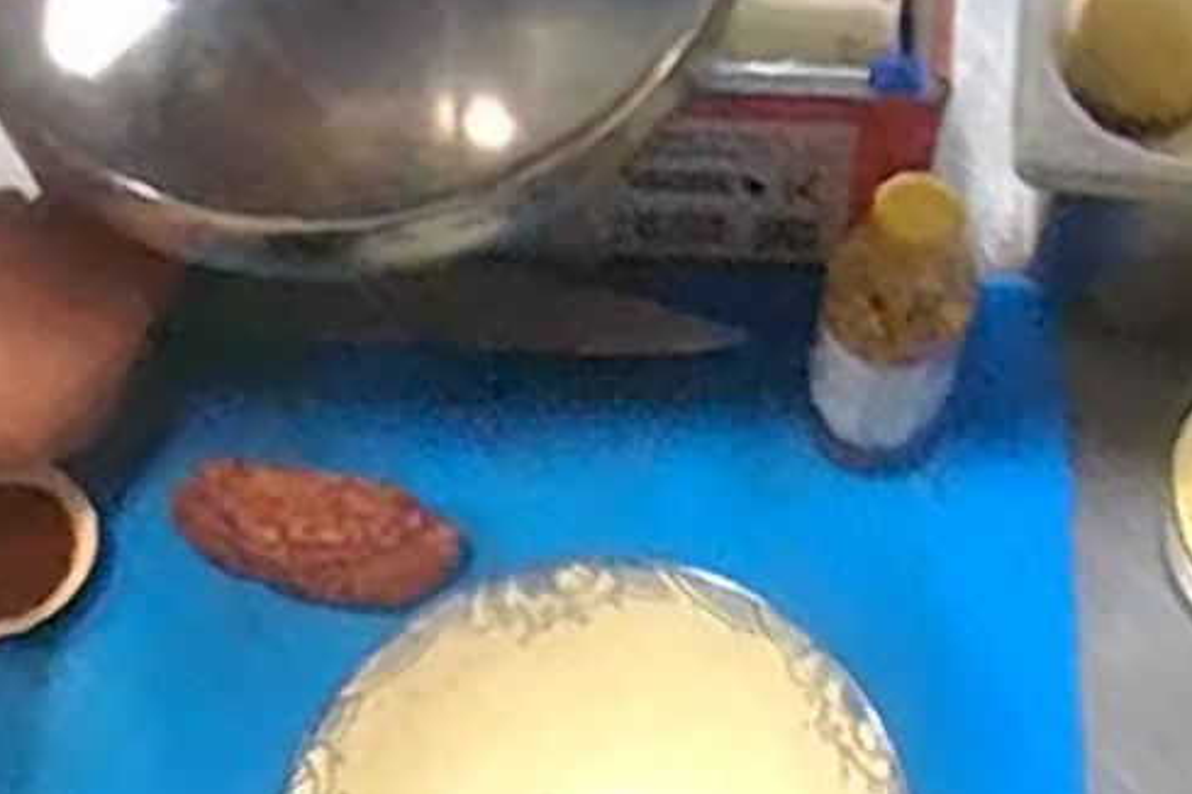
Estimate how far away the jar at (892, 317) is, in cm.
64.7
